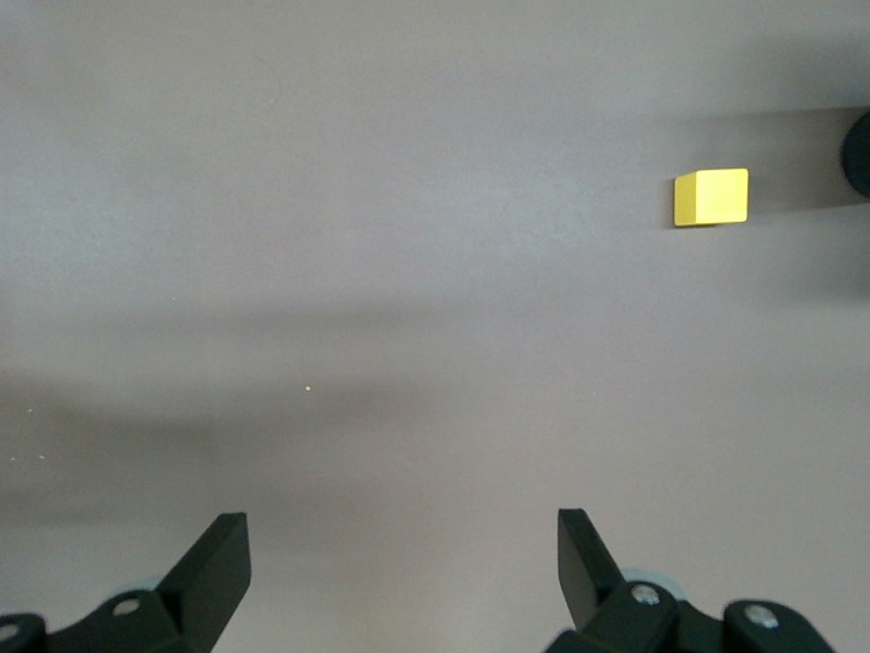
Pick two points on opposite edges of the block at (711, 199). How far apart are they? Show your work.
True size: about 5.0 cm
Opposite edges: (709, 171), (713, 224)
Apparent size = sqrt((713 - 709)^2 + (224 - 171)^2) = 53 px
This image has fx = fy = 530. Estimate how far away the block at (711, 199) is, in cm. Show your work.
Distance = focal length * true size / apparent size = 530 * 5.0 / 53 = 50.0 cm
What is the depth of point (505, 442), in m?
0.58
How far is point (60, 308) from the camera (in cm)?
56.2
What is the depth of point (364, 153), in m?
0.54
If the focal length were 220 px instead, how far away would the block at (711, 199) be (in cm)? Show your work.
Distance = focal length * true size / apparent size = 220 * 5.0 / 53 = 20.8 cm
